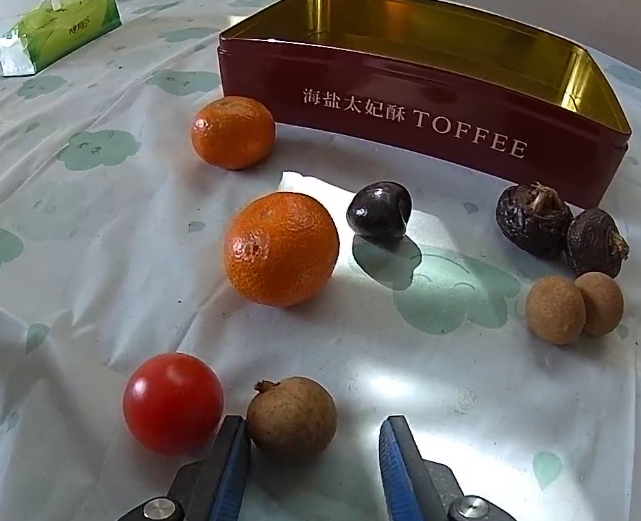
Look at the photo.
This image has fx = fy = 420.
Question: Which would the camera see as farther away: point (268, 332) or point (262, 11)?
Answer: Point (262, 11)

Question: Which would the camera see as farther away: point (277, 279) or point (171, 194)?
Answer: Point (171, 194)

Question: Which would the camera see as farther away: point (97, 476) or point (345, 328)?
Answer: Point (345, 328)

